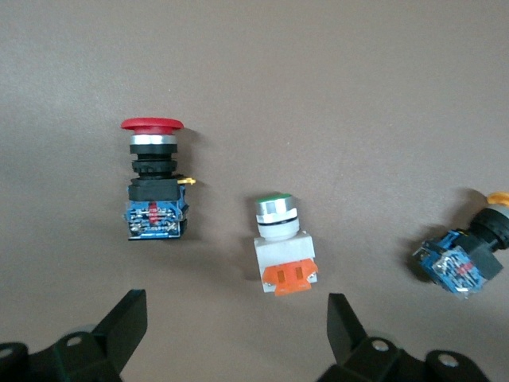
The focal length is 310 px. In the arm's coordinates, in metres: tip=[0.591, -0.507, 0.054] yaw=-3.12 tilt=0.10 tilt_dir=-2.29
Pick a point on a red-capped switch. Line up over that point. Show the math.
Red-capped switch: pixel (153, 179)
Where the gripper would land: (237, 279)
Gap right in the image ≈ -0.049 m
Gap up in the image ≈ 0.072 m
Image right, in the arm's axes = (cos(yaw), sin(yaw)) = (cos(-3.12), sin(-3.12)) = (-1.000, -0.022)
Image up, in the arm's axes = (-sin(yaw), cos(yaw)) = (0.022, -1.000)
Move = gap right × image right + gap up × image up = -0.049 × (-1.000, -0.022) + 0.072 × (0.022, -1.000) = (0.051, -0.071) m
New position = tip + move = (0.591, -0.507) + (0.051, -0.071) = (0.642, -0.578) m
Distance to move = √(0.051² + (-0.071)²) = 0.087 m
Lined up before moving (within 0.02 m)? 0.087 ≥ 0.02, so no
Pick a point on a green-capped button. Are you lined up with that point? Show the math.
Green-capped button: pixel (281, 242)
Where the gripper would land: (237, 279)
Gap right in the image ≈ 0.029 m
Gap up in the image ≈ 0.030 m
Image right, in the arm's axes = (cos(yaw), sin(yaw)) = (cos(-3.12), sin(-3.12)) = (-1.000, -0.022)
Image up, in the arm's axes = (-sin(yaw), cos(yaw)) = (0.022, -1.000)
Move = gap right × image right + gap up × image up = 0.029 × (-1.000, -0.022) + 0.030 × (0.022, -1.000) = (-0.028, -0.031) m
New position = tip + move = (0.591, -0.507) + (-0.028, -0.031) = (0.563, -0.538) m
Distance to move = √((-0.028)² + (-0.031)²) = 0.042 m
Lined up (within 0.02 m)? 0.042 ≥ 0.02, so no
